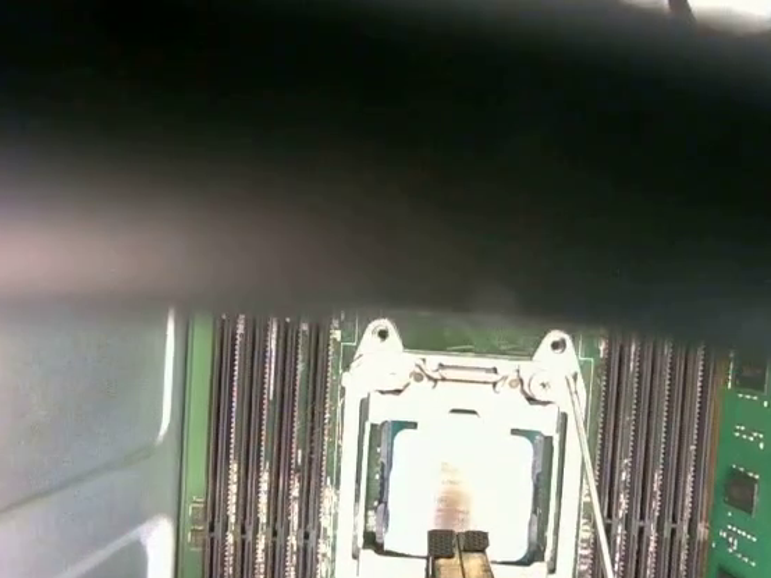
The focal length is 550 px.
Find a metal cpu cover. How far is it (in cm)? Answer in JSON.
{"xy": [459, 442], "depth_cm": 16.8}
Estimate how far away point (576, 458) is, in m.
0.173
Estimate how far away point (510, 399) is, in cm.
17.0
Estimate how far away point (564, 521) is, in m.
0.174
